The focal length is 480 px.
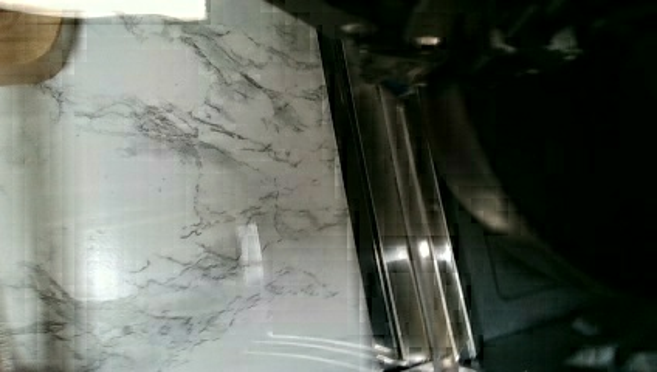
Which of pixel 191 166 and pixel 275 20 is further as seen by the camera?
pixel 275 20

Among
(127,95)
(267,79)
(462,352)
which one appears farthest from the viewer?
(267,79)

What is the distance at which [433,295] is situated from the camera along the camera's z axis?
0.650 feet

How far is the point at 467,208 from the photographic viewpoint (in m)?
0.217

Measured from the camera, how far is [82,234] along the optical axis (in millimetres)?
201

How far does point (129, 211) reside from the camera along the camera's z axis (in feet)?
0.680

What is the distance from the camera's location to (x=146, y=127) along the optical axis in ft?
0.705

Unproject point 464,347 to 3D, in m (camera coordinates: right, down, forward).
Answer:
(0.052, 0.068, 0.195)

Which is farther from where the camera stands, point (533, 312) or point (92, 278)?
point (533, 312)

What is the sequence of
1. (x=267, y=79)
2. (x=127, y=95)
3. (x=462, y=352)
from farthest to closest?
(x=267, y=79), (x=127, y=95), (x=462, y=352)

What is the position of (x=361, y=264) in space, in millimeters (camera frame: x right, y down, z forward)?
(11, 35, 203)

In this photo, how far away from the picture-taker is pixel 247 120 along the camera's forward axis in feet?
0.755

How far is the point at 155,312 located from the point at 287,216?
7.0cm

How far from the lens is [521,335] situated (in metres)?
0.214

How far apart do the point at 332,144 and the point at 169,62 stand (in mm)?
86

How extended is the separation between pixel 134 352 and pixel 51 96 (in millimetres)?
114

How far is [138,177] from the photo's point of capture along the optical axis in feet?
0.691

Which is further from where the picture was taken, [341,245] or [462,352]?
[341,245]

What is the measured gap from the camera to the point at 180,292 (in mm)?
208

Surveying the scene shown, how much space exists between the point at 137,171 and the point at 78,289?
0.054 meters

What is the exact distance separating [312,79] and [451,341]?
14.0 centimetres

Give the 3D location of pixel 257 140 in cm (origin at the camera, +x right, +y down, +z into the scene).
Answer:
(-3.8, -2.0, 23.0)

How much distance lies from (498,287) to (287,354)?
0.101m
